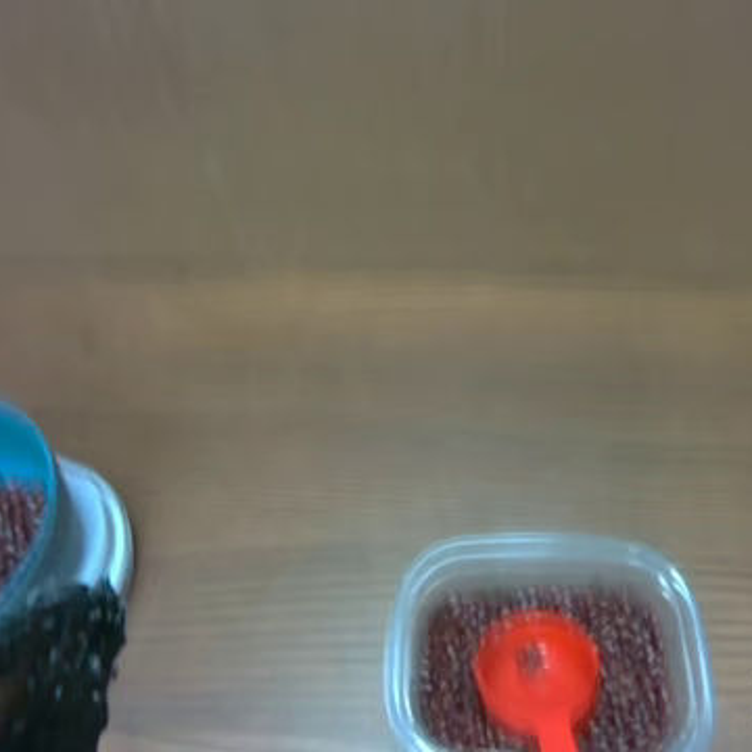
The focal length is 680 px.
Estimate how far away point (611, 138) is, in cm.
48.3
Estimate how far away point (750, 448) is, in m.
0.485
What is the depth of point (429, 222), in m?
0.556
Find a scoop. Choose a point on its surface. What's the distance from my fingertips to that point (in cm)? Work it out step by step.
Where the fingertips would meet: at (455, 622), depth ≈ 9.5 cm
Scoop: at (537, 661), depth ≈ 36.3 cm
Ahead = object depth − fingertip depth = 36.3 − 9.5 = 26.8 cm
Right of the fingertips ≈ 4.4 cm
Down from the fingertips ≈ 12.0 cm
Distance = √(ahead² + right² + down²) = √(26.8² + 4.4² + 12.0²) = 29.7 cm
